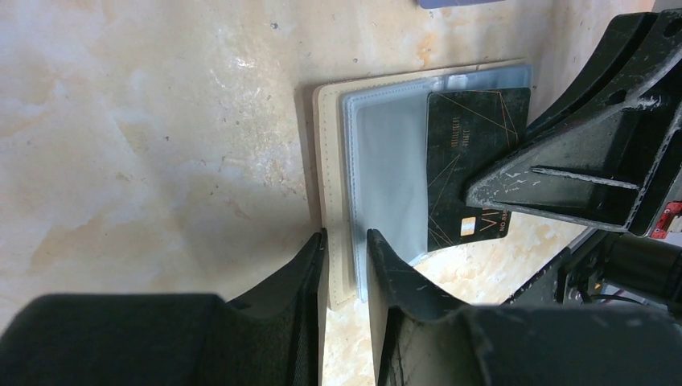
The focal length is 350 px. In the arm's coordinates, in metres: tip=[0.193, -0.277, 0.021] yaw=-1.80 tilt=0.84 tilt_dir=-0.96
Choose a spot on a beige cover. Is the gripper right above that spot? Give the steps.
Beige cover: at (327, 112)
Spot straight below the gripper: (340, 234)
Offset right in the picture ~ -0.007 m
Offset up in the picture ~ 0.053 m
Picture right, in the arm's axes = (cos(yaw), sin(yaw)) = (cos(-1.80), sin(-1.80)) = (-0.227, -0.974)
Picture up, in the arm's axes = (-sin(yaw), cos(yaw)) = (0.974, -0.227)
Move = offset right * picture right + offset up * picture up = -0.007 * (-0.227, -0.974) + 0.053 * (0.974, -0.227) = (0.053, -0.005) m
Goal = tip + move = (0.193, -0.277) + (0.053, -0.005) = (0.246, -0.282) m
Distance to move = sqrt(0.053**2 + (-0.005)**2) = 0.053 m
Lined up (within 0.02 m)? 0.053 >= 0.02, so no
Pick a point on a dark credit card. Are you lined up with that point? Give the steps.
Dark credit card: at (477, 118)
Spot straight below the gripper: (340, 234)
Offset right in the picture ~ 0.075 m
Offset up in the picture ~ 0.048 m
Picture right, in the arm's axes = (cos(yaw), sin(yaw)) = (cos(-1.80), sin(-1.80)) = (-0.227, -0.974)
Picture up, in the arm's axes = (-sin(yaw), cos(yaw)) = (0.974, -0.227)
Move = offset right * picture right + offset up * picture up = 0.075 * (-0.227, -0.974) + 0.048 * (0.974, -0.227) = (0.030, -0.084) m
Goal = tip + move = (0.193, -0.277) + (0.030, -0.084) = (0.223, -0.361) m
Distance to move = sqrt(0.030**2 + (-0.084)**2) = 0.089 m
Lined up (within 0.02 m)? 0.089 >= 0.02, so no
